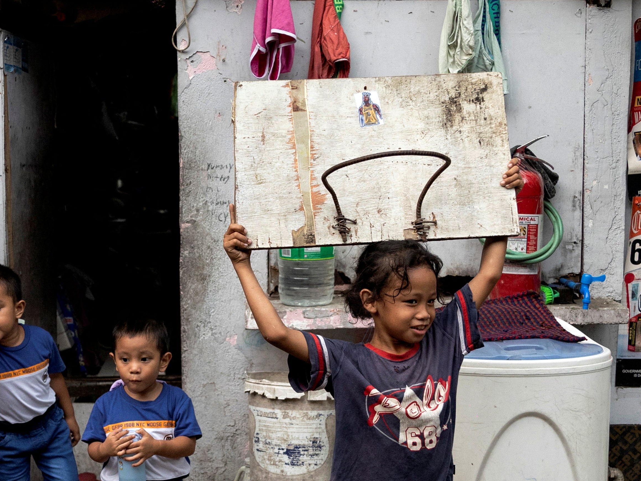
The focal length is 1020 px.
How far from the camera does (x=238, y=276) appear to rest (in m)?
3.55

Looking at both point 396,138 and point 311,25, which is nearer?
point 396,138

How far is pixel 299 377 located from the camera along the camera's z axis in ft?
10.4

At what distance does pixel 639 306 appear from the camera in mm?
5278

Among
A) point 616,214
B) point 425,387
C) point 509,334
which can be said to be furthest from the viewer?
point 616,214

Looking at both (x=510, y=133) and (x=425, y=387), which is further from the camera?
(x=510, y=133)

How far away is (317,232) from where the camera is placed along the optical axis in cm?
319

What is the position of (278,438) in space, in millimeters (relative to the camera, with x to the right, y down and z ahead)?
(-190, 896, 4547)

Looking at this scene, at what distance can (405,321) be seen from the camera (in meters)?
3.14

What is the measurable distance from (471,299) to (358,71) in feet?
6.54

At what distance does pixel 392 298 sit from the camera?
316cm

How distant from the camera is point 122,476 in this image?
3851mm

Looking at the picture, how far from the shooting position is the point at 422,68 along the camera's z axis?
200 inches

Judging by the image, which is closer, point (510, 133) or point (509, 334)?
point (509, 334)

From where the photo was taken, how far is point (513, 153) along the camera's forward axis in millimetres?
5039

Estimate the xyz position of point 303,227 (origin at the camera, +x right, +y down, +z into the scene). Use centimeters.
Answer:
(-5, -4, 319)

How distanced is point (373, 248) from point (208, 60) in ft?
6.82

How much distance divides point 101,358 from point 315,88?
3.30m

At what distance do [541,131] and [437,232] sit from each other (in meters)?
2.07

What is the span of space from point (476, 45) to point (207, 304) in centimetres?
178

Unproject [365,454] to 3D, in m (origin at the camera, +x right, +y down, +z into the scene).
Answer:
(0.14, 0.68, 3.20)

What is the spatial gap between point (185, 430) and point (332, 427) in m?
0.82

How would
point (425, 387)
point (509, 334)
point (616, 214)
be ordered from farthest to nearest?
point (616, 214) > point (509, 334) > point (425, 387)
